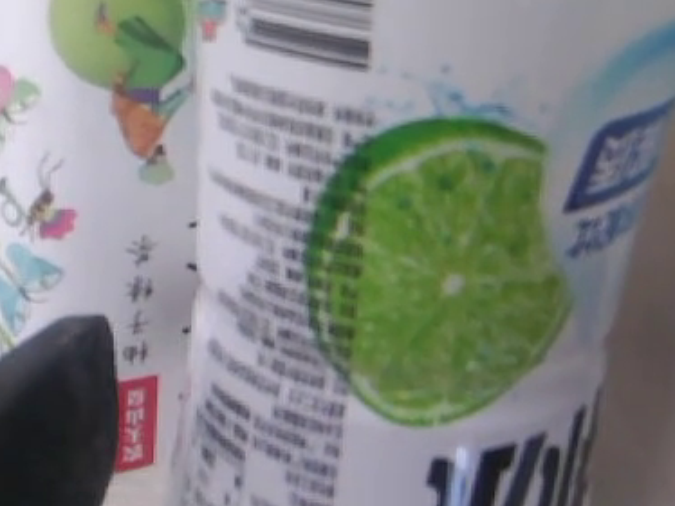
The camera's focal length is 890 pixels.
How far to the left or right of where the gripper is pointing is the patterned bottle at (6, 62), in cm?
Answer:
left: 6 centimetres
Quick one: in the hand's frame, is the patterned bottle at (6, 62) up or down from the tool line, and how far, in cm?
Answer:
up: 4 centimetres
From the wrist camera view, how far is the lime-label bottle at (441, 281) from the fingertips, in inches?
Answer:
roughly 1 inch
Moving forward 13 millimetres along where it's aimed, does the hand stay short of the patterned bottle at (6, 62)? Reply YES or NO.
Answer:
YES
